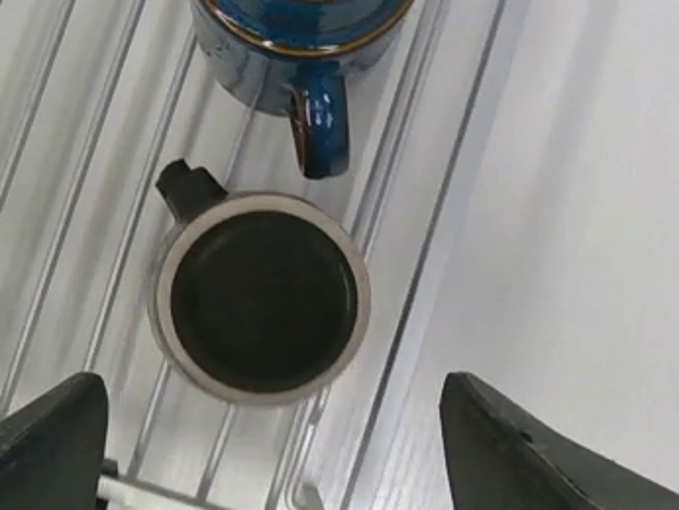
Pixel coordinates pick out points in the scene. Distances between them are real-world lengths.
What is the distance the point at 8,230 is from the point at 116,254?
0.042 m

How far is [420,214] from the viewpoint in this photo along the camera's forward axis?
313mm

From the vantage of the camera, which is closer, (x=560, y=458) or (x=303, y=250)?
(x=560, y=458)

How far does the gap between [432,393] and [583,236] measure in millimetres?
90

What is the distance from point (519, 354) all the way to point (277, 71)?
6.48 inches

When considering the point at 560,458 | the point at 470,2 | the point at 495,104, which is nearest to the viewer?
the point at 560,458

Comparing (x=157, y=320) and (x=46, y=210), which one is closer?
(x=157, y=320)

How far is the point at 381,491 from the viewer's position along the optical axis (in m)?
0.303

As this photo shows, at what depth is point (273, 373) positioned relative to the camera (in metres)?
0.178

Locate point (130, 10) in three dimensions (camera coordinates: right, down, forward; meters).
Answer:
(-0.074, -0.087, 0.271)

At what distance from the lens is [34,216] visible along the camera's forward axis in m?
0.290

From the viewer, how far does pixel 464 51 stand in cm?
32.0

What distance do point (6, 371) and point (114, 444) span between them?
5.0 centimetres

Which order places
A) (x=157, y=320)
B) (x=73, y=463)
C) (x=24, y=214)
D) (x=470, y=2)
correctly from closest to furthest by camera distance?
(x=73, y=463)
(x=157, y=320)
(x=24, y=214)
(x=470, y=2)

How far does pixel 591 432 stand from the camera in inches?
12.52

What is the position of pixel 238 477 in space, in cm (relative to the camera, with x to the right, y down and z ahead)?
(-4.0, 8.7, 29.5)

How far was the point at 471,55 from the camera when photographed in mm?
320

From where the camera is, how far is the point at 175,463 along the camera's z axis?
0.292 meters

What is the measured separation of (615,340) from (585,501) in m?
0.251

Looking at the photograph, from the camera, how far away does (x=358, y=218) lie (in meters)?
0.309

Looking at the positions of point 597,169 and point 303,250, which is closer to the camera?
point 303,250

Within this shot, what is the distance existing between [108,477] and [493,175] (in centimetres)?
19.0

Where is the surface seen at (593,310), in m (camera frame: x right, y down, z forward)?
(0.104, 0.023, 0.321)
